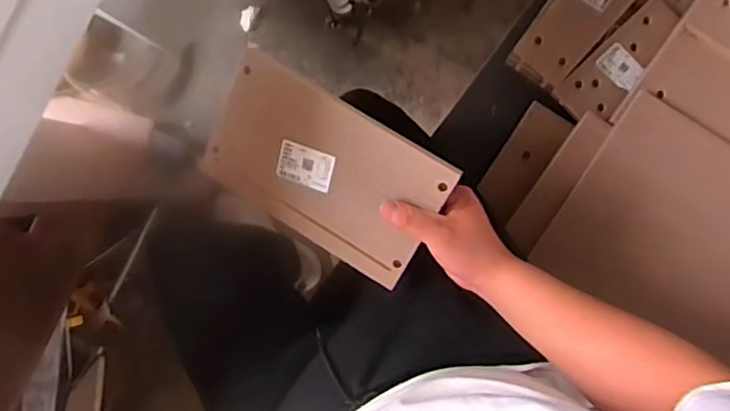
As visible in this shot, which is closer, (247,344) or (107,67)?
(247,344)

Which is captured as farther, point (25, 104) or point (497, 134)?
point (497, 134)

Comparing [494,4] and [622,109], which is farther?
[494,4]

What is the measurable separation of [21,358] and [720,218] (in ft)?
3.286

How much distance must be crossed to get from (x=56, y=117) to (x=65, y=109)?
0.091 ft

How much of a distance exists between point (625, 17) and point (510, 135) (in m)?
0.226

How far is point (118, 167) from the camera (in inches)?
52.32

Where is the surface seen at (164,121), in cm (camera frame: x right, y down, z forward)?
(-45.8, -19.2, 131.0)

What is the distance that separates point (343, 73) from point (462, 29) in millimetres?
286

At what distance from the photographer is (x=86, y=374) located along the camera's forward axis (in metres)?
1.198

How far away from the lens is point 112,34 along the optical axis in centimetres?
126.4

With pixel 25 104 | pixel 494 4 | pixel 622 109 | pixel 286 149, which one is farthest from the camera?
pixel 494 4

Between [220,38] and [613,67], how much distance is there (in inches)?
33.00

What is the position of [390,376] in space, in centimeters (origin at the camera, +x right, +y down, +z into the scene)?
(2.8, 18.7, 62.5)

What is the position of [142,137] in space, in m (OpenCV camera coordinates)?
(-0.513, -0.156, 1.318)

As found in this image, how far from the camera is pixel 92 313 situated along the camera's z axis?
122.2 centimetres

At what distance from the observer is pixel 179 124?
131.2 centimetres

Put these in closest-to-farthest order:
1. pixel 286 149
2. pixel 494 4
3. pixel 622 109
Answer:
pixel 286 149
pixel 622 109
pixel 494 4

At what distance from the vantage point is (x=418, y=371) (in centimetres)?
62.2

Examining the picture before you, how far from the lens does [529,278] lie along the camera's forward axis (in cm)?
55.8

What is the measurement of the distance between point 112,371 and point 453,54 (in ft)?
3.502

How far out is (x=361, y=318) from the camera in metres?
0.628

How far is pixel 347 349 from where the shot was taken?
0.632m
